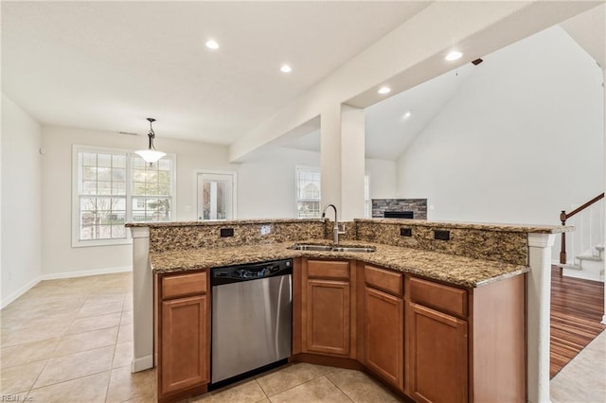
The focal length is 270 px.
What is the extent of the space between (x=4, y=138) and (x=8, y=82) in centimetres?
76

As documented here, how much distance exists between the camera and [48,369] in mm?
2117

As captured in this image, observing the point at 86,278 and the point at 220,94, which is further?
the point at 86,278

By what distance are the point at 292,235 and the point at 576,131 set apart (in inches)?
225

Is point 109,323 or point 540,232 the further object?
point 109,323

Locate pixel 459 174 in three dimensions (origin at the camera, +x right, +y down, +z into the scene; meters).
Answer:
(3.87, -0.67, 6.63)

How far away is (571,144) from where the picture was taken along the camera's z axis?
4.92 m

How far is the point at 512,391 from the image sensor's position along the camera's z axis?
5.02 ft

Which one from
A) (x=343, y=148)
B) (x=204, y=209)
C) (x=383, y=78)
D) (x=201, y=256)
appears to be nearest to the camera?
(x=201, y=256)

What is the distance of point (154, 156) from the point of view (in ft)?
13.7

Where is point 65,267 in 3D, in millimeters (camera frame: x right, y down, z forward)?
(-4260, 1182, 4816)

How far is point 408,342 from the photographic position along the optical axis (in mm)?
1639

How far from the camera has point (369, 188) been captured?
7828 mm

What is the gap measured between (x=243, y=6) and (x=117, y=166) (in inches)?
183

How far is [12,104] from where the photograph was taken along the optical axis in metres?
3.62

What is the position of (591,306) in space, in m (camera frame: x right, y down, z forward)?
(3.47, 1.27, 3.22)

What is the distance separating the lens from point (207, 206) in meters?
6.07

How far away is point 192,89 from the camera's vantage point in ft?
10.9

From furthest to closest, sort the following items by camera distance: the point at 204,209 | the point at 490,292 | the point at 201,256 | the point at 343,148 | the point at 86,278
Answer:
the point at 204,209 > the point at 86,278 > the point at 343,148 > the point at 201,256 > the point at 490,292

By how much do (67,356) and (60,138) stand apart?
418cm

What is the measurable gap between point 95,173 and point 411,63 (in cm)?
568

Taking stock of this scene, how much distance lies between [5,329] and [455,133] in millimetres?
8473
